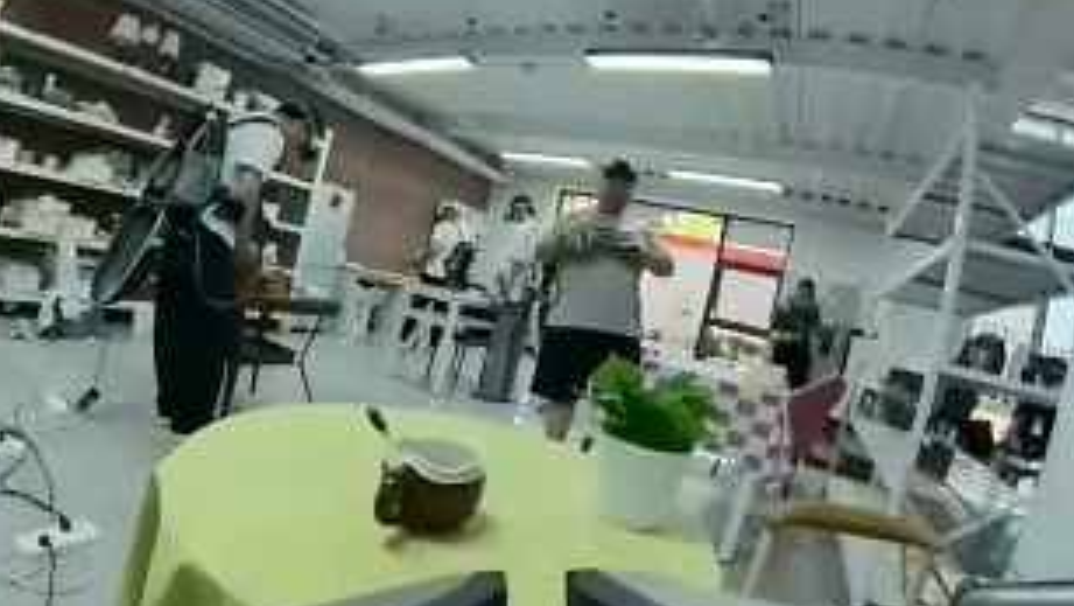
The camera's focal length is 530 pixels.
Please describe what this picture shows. The picture shows a round table with a yellow-green covering, holding a brown cup and a potted green plant, in a large room with shelves and several people standing in the background.
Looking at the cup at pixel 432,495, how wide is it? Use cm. 8.8 centimetres, roughly.
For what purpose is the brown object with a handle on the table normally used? It is normally used for holding beverages for drinking.
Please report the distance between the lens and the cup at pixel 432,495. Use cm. Depth: 43.1 centimetres.
